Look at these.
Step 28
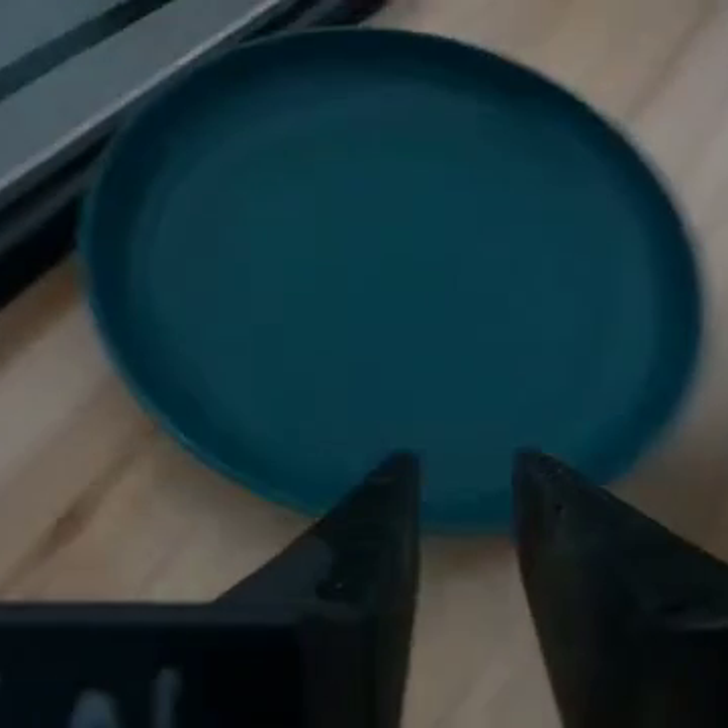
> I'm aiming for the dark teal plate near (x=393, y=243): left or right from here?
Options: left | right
left
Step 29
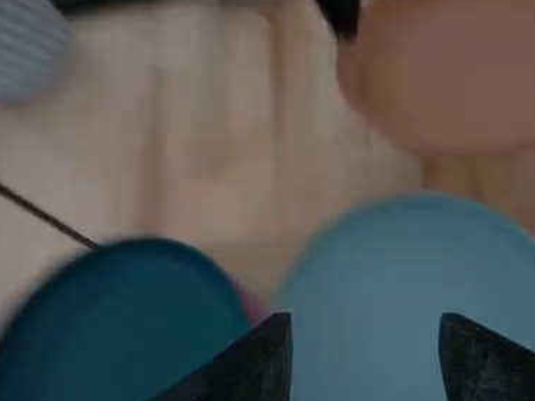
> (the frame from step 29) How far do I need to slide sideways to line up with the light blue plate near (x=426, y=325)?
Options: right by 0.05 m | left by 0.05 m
right by 0.05 m
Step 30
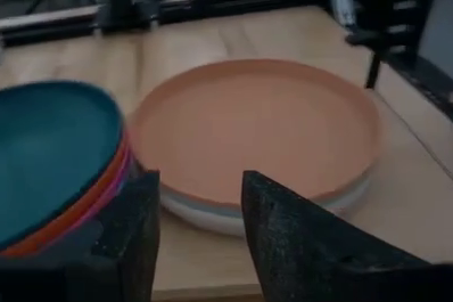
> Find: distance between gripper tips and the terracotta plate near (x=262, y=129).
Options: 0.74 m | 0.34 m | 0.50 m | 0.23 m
0.23 m
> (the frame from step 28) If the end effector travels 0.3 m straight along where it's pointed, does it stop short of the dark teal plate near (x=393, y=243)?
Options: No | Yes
No
